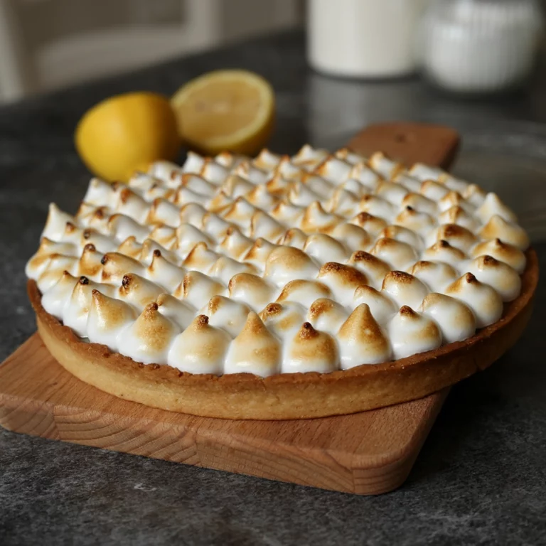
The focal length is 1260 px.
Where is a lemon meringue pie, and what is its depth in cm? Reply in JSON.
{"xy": [281, 284], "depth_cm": 57.6}
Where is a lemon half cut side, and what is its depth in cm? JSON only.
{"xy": [225, 111], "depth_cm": 85.3}
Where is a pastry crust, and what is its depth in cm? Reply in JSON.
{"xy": [286, 387], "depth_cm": 53.3}
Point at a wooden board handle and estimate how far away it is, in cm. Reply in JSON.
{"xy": [409, 142], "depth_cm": 79.1}
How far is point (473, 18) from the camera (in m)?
0.89
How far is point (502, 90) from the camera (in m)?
0.95
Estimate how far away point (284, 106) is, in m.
0.97
